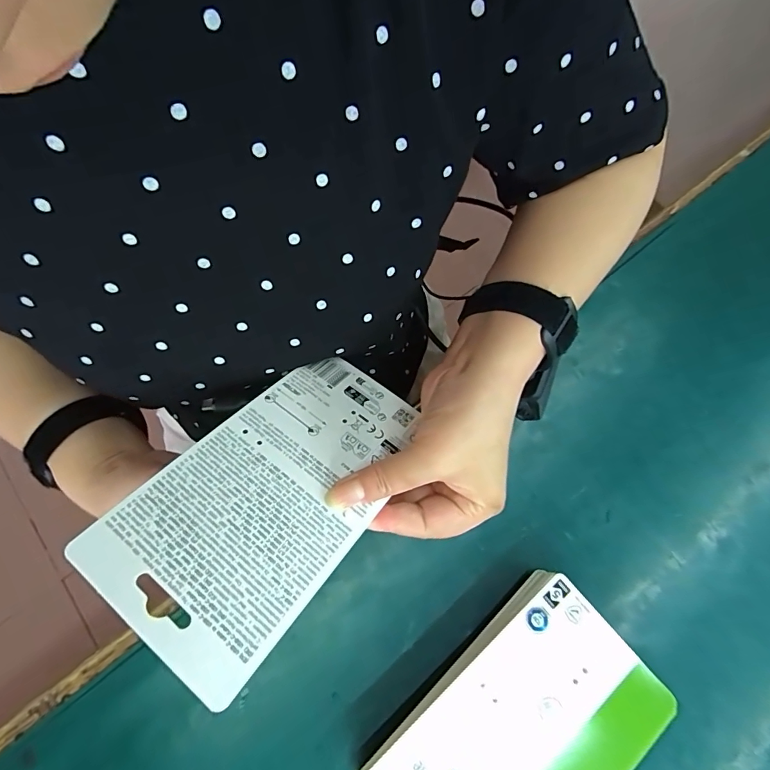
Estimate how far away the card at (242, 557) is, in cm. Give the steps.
Opposite edges: (143, 643), (398, 396)
Real span: about 19.2 cm
Apparent span = sqrt((398 - 143)^2 + (643 - 396)^2) = 355 px
Focal length: about 420 px
Distance = focal length * real span / apparent span = 420 * 19.2 / 355 = 22.7 cm
